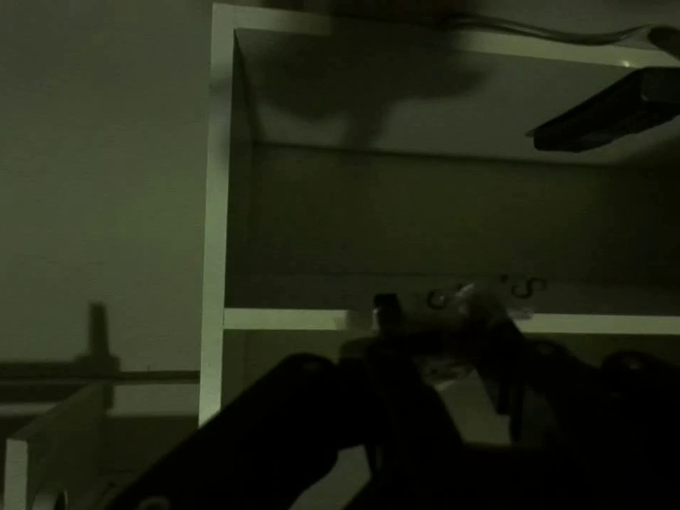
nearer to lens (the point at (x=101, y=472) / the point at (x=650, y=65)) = The point at (x=650, y=65)
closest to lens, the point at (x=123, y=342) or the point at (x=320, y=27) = The point at (x=320, y=27)
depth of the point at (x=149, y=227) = 66.8 centimetres
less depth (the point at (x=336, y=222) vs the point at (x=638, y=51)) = The point at (x=638, y=51)
